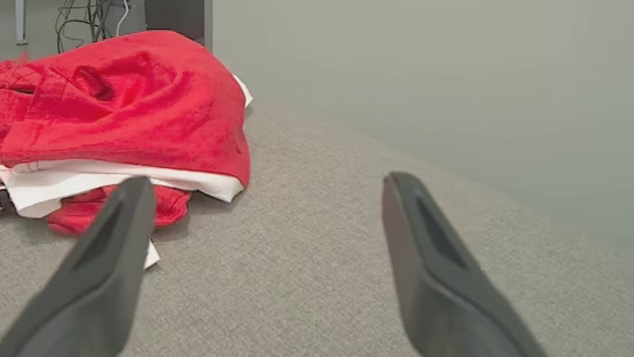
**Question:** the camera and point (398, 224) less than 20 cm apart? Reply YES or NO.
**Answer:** YES.

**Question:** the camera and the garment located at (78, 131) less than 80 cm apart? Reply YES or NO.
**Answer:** YES.

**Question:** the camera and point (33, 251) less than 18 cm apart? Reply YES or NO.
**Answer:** NO.

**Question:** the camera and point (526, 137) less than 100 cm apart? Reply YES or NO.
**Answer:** YES.

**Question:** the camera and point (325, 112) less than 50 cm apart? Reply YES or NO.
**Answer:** NO.

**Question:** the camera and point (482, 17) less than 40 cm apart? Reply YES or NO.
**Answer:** NO.

